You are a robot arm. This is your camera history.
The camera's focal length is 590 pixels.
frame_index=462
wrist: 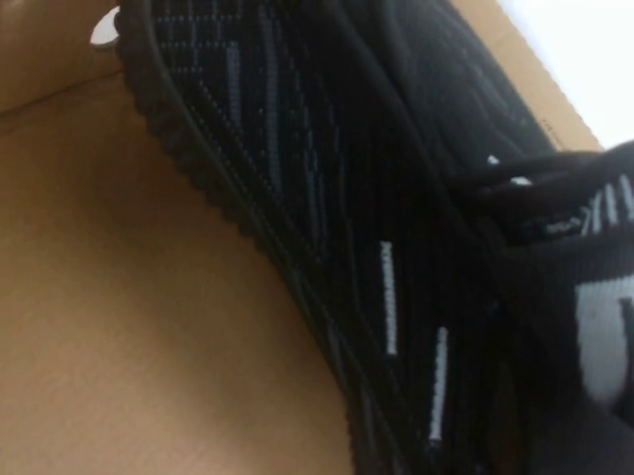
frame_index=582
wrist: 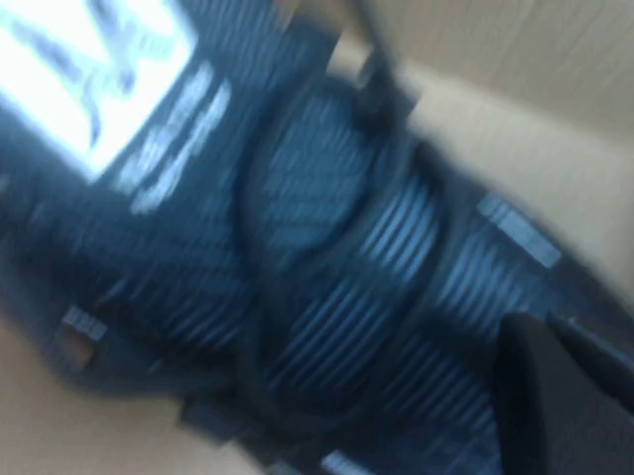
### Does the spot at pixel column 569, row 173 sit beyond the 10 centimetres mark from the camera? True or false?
true

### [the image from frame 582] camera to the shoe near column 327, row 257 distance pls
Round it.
12 centimetres

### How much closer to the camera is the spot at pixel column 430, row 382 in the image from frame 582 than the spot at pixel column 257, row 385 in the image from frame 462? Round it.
13 centimetres

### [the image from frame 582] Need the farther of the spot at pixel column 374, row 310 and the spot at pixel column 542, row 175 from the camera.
the spot at pixel column 542, row 175

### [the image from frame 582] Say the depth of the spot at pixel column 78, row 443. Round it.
18 centimetres

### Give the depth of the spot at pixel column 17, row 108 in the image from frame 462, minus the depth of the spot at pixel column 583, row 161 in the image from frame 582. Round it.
4 centimetres

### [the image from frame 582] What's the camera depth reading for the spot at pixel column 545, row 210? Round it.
19 centimetres

